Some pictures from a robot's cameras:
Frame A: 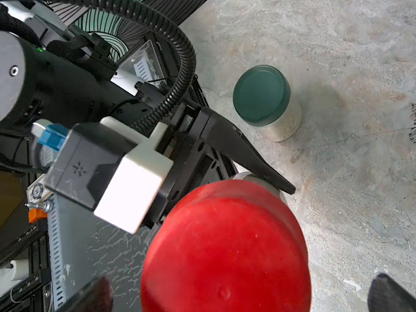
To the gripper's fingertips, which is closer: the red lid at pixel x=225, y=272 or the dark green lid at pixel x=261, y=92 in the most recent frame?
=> The red lid
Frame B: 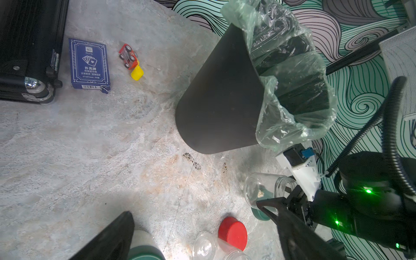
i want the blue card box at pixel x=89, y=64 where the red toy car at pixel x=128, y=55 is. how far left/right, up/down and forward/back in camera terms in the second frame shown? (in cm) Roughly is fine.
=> Right by 6 cm, up by 3 cm, forward by 4 cm
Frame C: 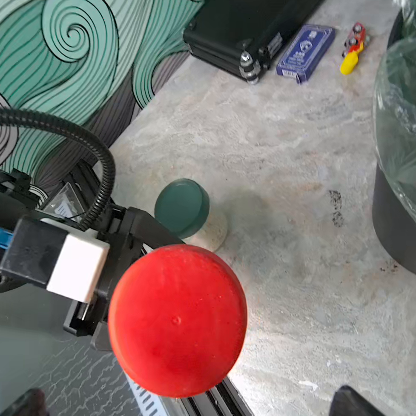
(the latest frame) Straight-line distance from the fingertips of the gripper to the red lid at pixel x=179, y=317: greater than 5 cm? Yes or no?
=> No
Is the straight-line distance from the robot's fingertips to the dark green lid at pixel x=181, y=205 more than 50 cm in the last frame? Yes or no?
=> No
